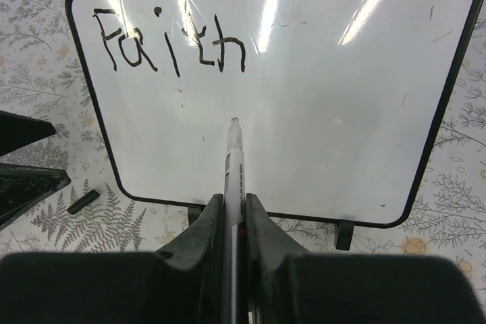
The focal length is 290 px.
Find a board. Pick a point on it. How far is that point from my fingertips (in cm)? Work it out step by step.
Where the fingertips would meet: pixel (234, 201), depth ~ 14.9 cm
Board: pixel (329, 71), depth ~ 21.9 cm
Forward = object depth - fingertip depth = 21.9 - 14.9 = 7.0 cm
Right of the fingertips ~ 7.1 cm
Down from the fingertips ~ -8.9 cm
Total distance = sqrt(forward**2 + right**2 + down**2) = sqrt(7.0**2 + 7.1**2 + (-8.9)**2) = 13.4 cm
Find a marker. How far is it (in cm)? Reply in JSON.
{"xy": [232, 297], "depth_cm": 9.0}
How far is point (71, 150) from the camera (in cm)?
39.5
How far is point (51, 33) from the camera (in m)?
0.473
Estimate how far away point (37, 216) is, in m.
0.373
